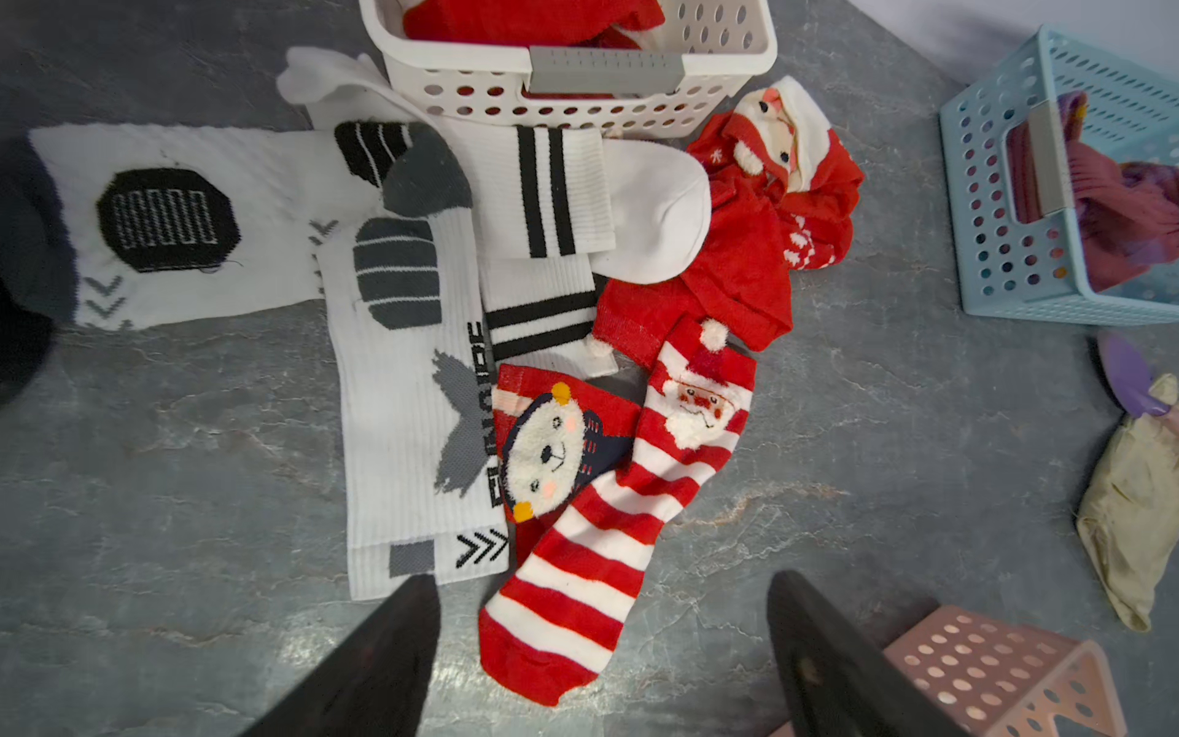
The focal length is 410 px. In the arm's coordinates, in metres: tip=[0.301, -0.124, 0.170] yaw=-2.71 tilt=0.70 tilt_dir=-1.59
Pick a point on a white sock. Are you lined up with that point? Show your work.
White sock: at (399, 269)
Where the gripper would land if it went straight down: (507, 500)
Offset right in the picture: about -0.060 m
Offset up in the picture: about 0.114 m
Picture right, in the arm's axes = (cos(yaw), sin(yaw)) = (cos(-2.71), sin(-2.71)) = (-0.908, -0.418)
Picture up, in the arm's axes = (-sin(yaw), cos(yaw)) = (0.418, -0.908)
Move = offset right * picture right + offset up * picture up = -0.060 * (-0.908, -0.418) + 0.114 * (0.418, -0.908) = (0.102, -0.078) m
Goal = tip + move = (0.301, -0.124) + (0.102, -0.078) = (0.403, -0.202) m
Length of the move = sqrt(0.102^2 + (-0.078)^2) = 0.128 m
Lined up (within 0.02 m)? 0.128 >= 0.02, so no
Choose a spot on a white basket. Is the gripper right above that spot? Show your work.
White basket: at (460, 65)
Where the gripper would land if it went straight down: (507, 500)
Offset right in the picture: about -0.034 m
Offset up in the picture: about 0.177 m
Picture right, in the arm's axes = (cos(yaw), sin(yaw)) = (cos(-2.71), sin(-2.71)) = (-0.908, -0.418)
Picture up, in the arm's axes = (-sin(yaw), cos(yaw)) = (0.418, -0.908)
Move = offset right * picture right + offset up * picture up = -0.034 * (-0.908, -0.418) + 0.177 * (0.418, -0.908) = (0.105, -0.147) m
Goal = tip + move = (0.301, -0.124) + (0.105, -0.147) = (0.406, -0.271) m
Length of the move = sqrt(0.105^2 + (-0.147)^2) = 0.181 m
Lined up (within 0.02 m)? 0.181 >= 0.02, so no
